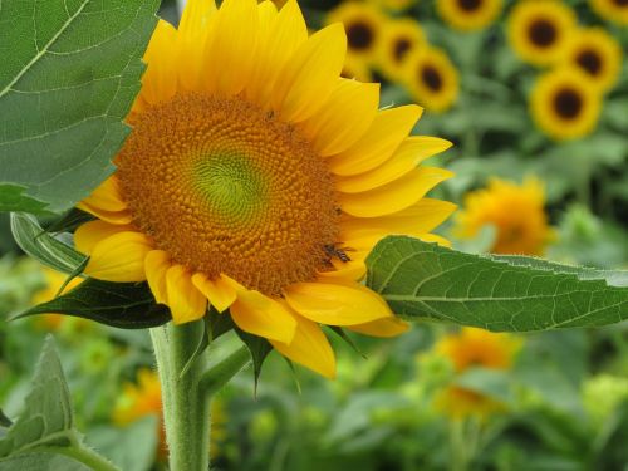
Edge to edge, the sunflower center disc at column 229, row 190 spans 9.9 centimetres.
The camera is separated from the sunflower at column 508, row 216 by 171.8 centimetres.
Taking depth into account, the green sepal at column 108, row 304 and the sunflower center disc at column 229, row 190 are 9.5 centimetres apart.
